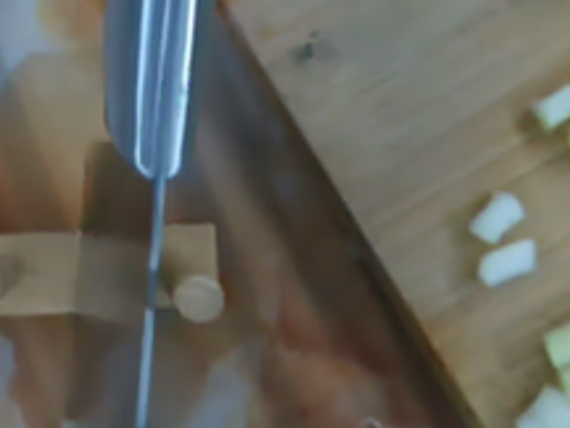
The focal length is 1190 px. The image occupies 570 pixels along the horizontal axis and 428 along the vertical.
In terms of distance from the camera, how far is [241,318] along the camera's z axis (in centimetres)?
33.0

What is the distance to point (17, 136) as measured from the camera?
1.052 feet

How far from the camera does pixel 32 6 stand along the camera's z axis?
0.32 metres

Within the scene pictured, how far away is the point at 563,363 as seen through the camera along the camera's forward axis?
31.8cm

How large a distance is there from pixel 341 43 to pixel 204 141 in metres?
0.05

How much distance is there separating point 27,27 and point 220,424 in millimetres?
121

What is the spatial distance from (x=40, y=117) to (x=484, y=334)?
13.0cm

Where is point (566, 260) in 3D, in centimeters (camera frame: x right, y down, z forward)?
(7.1, 1.2, 32.4)

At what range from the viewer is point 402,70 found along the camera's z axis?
0.32 m

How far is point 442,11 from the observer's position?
32.0 centimetres

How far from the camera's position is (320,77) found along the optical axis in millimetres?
315

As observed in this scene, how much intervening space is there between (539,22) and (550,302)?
0.237 ft

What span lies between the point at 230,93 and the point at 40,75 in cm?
5.3

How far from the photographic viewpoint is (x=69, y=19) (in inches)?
12.70

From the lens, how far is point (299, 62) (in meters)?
0.32

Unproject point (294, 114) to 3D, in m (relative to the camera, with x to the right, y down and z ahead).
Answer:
(0.002, -0.026, 0.314)

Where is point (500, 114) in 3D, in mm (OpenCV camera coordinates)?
(55, -26, 322)
